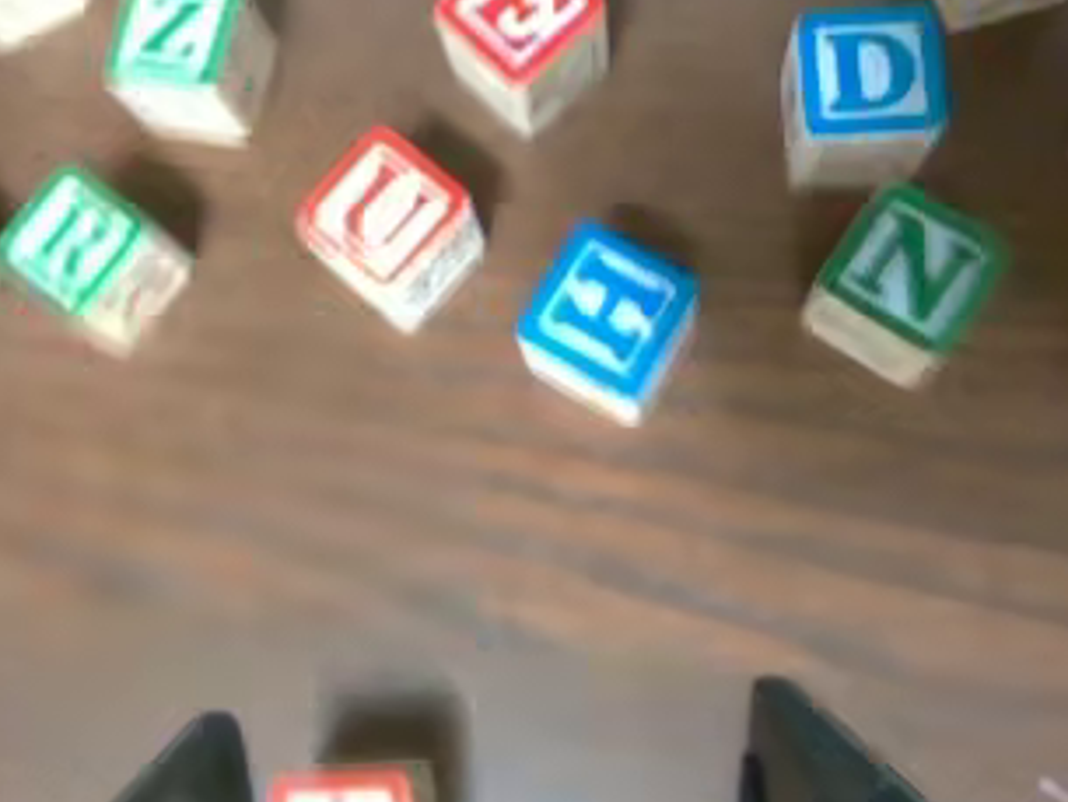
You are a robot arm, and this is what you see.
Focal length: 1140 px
Operator: Do you know how wide the red-bordered cube at (386, 222) is, in m? Just the number.
Robot: 0.039
Operator: Give me the depth of the blue cube at (604, 327). Answer in m. Just the number.
Robot: 0.244
Operator: What's the camera's distance to the red-bordered cube at (386, 222), in m? Just the number.
Robot: 0.257
